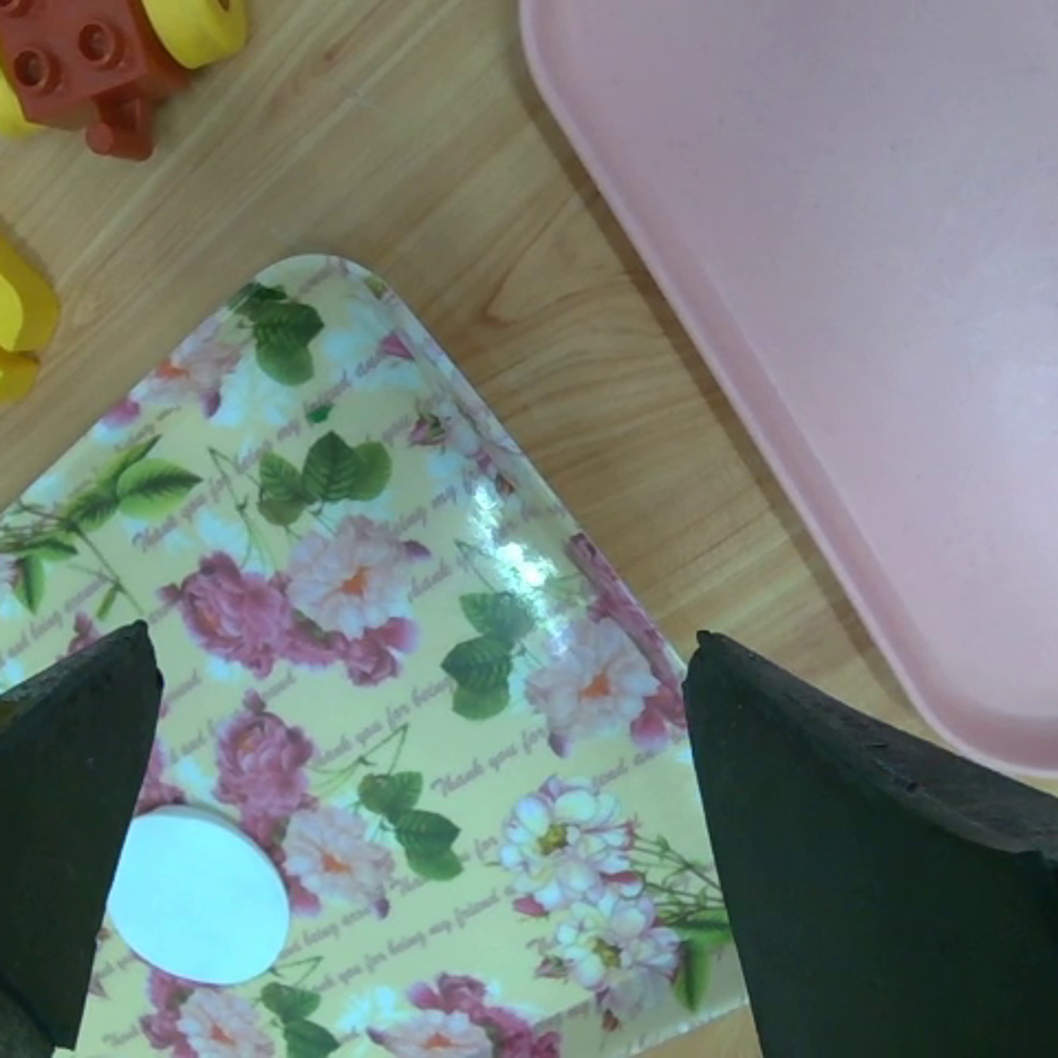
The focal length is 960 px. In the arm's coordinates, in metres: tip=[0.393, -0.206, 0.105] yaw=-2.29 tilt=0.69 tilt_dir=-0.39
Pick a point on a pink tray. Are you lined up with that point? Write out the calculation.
Pink tray: at (966, 199)
Spot straight below the gripper: (512, 526)
Offset right in the image ≈ 0.090 m
Offset up in the image ≈ 0.075 m
Image right, in the arm's axes = (cos(yaw), sin(yaw)) = (cos(-2.29), sin(-2.29)) = (-0.659, -0.752)
Image up, in the arm's axes = (-sin(yaw), cos(yaw)) = (0.752, -0.659)
Move = offset right × image right + offset up × image up = 0.090 × (-0.659, -0.752) + 0.075 × (0.752, -0.659) = (-0.003, -0.117) m
Goal = tip + move = (0.393, -0.206) + (-0.003, -0.117) = (0.390, -0.323) m
Distance to move = √((-0.003)² + (-0.117)²) = 0.117 m
Lined up (within 0.02 m)? 0.117 ≥ 0.02, so no
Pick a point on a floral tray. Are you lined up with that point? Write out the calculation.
Floral tray: at (422, 715)
Spot straight below the gripper: (512, 526)
Offset right in the image ≈ -0.022 m
Offset up in the image ≈ -0.052 m
Image right, in the arm's axes = (cos(yaw), sin(yaw)) = (cos(-2.29), sin(-2.29)) = (-0.659, -0.752)
Image up, in the arm's axes = (-sin(yaw), cos(yaw)) = (0.752, -0.659)
Move = offset right × image right + offset up × image up = -0.022 × (-0.659, -0.752) + (-0.052) × (0.752, -0.659) = (-0.025, 0.051) m
Goal = tip + move = (0.393, -0.206) + (-0.025, 0.051) = (0.368, -0.155) m
Distance to move = √((-0.025)² + 0.051²) = 0.057 m
Lined up (within 0.02 m)? 0.057 ≥ 0.02, so no
